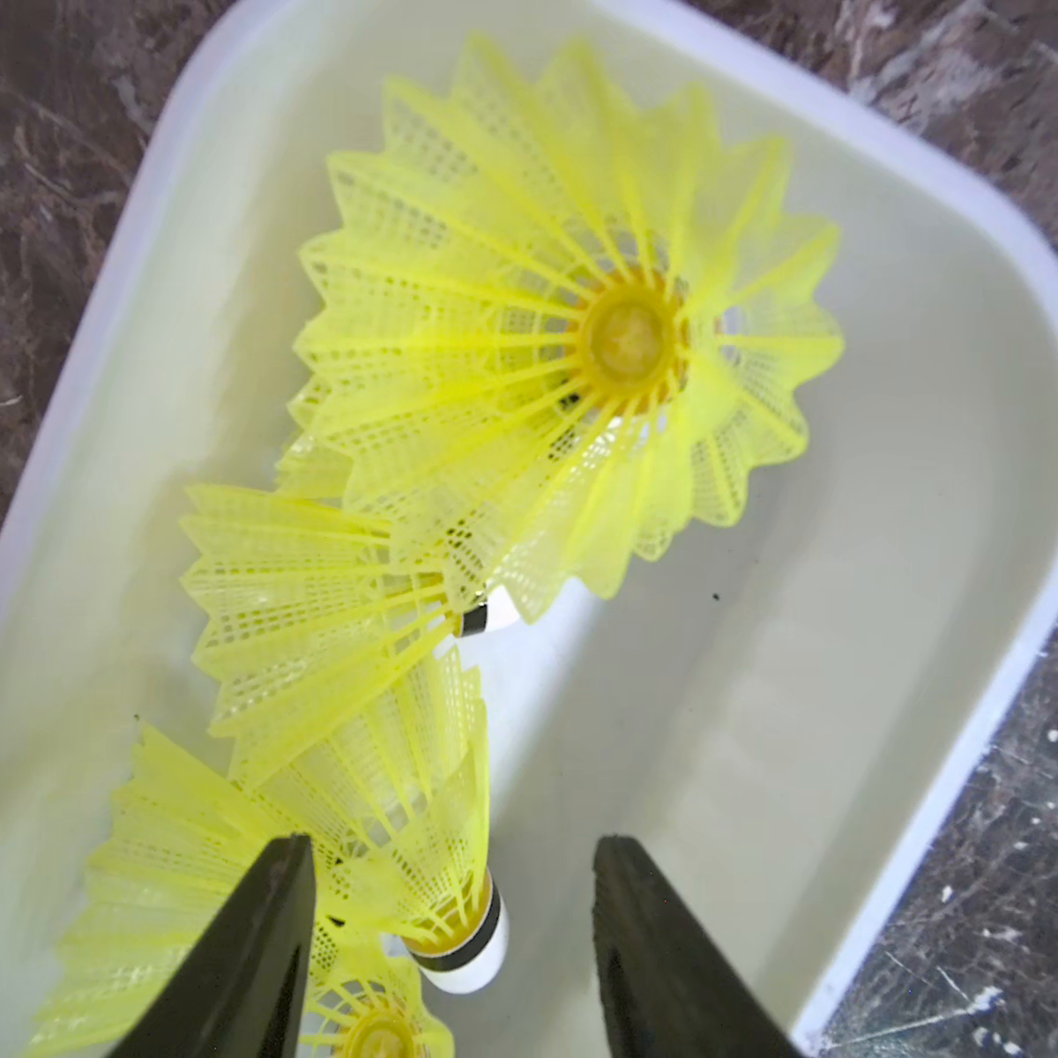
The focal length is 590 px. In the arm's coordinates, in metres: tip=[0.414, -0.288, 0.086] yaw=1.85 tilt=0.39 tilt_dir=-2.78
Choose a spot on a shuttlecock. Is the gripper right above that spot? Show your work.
Shuttlecock: at (567, 336)
Where the gripper would land: (459, 696)
Error right in the image ≈ 0.020 m
Error up in the image ≈ 0.082 m
Image right, in the arm's axes = (cos(yaw), sin(yaw)) = (cos(1.85), sin(1.85)) = (-0.276, 0.961)
Image up, in the arm's axes = (-sin(yaw), cos(yaw)) = (-0.961, -0.276)
Move = error right × image right + error up × image up = 0.020 × (-0.276, 0.961) + 0.082 × (-0.961, -0.276) = (-0.084, -0.003) m
New position = tip + move = (0.414, -0.288) + (-0.084, -0.003) = (0.330, -0.291) m
Length of the move = √((-0.084)² + (-0.003)²) = 0.084 m
Lined up (within 0.02 m)? 0.084 ≥ 0.02, so no
